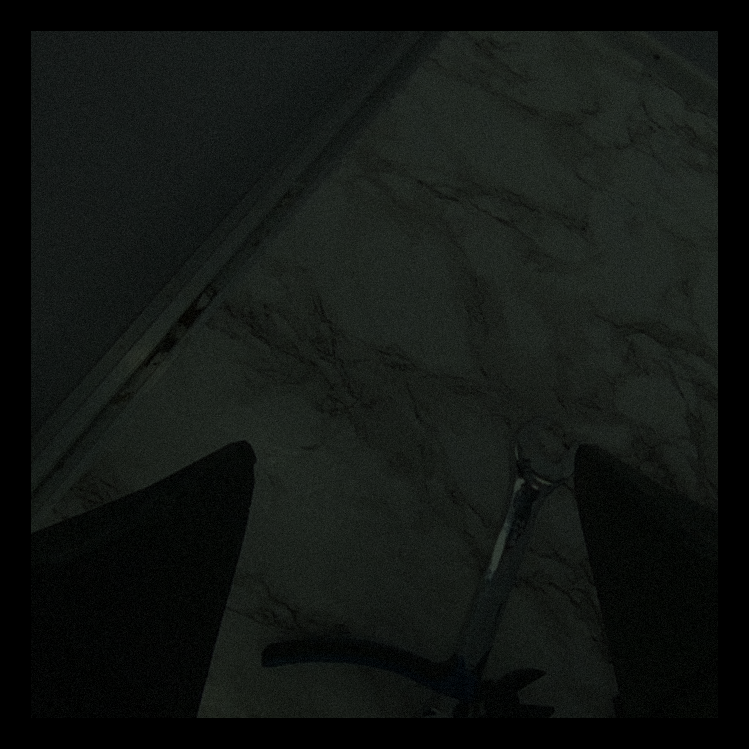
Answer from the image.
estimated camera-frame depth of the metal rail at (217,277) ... 34.6 centimetres.
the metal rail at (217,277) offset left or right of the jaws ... 12.9 centimetres left.
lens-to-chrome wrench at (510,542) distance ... 33.8 centimetres.
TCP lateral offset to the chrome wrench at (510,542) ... 4.9 centimetres right.
